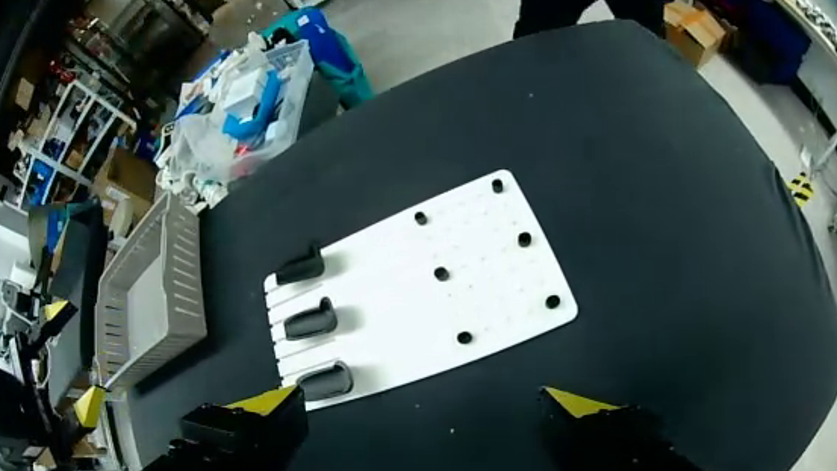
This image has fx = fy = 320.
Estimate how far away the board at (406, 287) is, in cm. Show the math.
Physical size ≈ 15.8 cm
Endpoints: (378, 223), (442, 371)
Size in pixels = sqrt((442 - 378)^2 + (371 - 223)^2) = 161 px
Distance from the camera = focal length * physical size / size in pixels = 320 * 15.8 / 161 = 31.4 cm
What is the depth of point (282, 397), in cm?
8.6
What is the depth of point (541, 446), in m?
0.235
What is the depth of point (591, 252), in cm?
26.5
